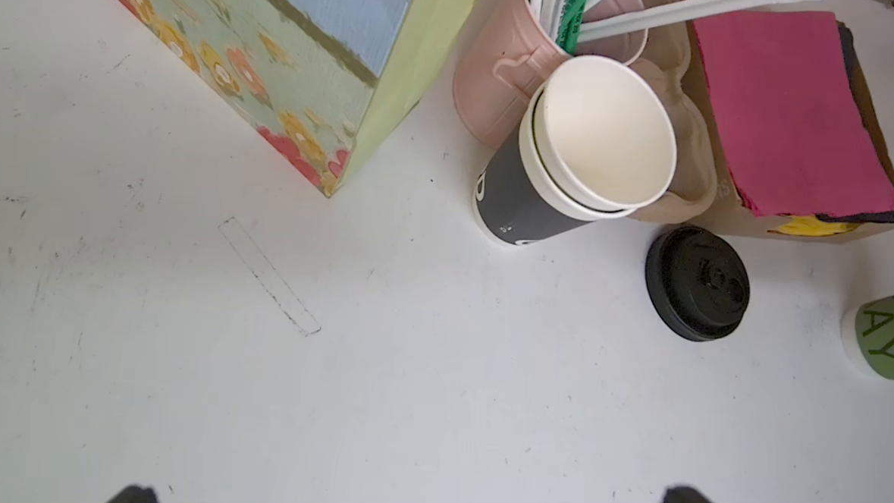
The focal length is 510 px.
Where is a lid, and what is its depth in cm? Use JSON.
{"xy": [694, 264], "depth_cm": 40.9}
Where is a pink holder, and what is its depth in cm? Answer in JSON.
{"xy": [512, 55], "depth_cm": 33.1}
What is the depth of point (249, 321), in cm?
31.8
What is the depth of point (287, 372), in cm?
31.7
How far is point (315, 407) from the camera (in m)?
0.32
